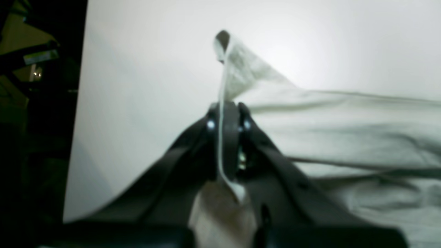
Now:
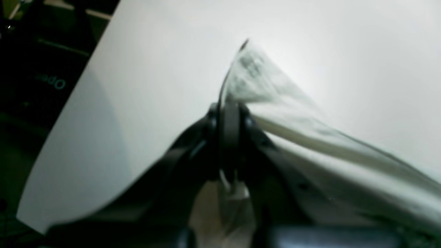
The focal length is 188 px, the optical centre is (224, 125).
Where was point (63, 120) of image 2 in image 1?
[71, 192]
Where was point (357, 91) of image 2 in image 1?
[349, 88]
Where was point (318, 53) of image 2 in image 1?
[287, 51]
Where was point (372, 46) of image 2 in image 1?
[364, 12]
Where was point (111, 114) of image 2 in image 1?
[103, 180]
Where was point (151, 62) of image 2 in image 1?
[120, 119]
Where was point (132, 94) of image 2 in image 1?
[113, 157]
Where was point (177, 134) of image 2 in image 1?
hidden
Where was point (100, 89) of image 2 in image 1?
[89, 157]
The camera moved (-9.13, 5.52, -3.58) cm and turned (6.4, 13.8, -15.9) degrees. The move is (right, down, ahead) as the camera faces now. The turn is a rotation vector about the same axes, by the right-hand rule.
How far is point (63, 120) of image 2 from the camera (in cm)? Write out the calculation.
Same point in image 1: (71, 192)
Lens distortion: small
Without the rotation = (71, 192) rotated by (-6.4, -13.8, 15.9) degrees = (-57, 172)
Shift in x = -57 − 63 = -120 px
Pixels from centre = -57 − 224 = -281 px
Depth = (focal length × move right − pixels from centre × move ahead) ÷ shift = (188 × (-9.13) − (-281) × (-3.58)) ÷ (-120) = (-1716.44 − 1005.98) ÷ (-120) = -2722.42 ÷ (-120) = 22.7 cm
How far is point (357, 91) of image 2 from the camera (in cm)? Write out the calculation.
Same point in image 1: (349, 88)
Lens distortion: small
Without the rotation = (349, 88) rotated by (-6.4, -13.8, 15.9) degrees = (293, 138)
Shift in x = 293 − 357 = -64 px
Pixels from centre = 293 − 224 = 69 px
Depth = (focal length × move right − pixels from centre × move ahead) ÷ shift = (188 × (-9.13) − 69 × (-3.58)) ÷ (-64) = (-1716.44 − (-247.02)) ÷ (-64) = -1469.42 ÷ (-64) = 23.0 cm
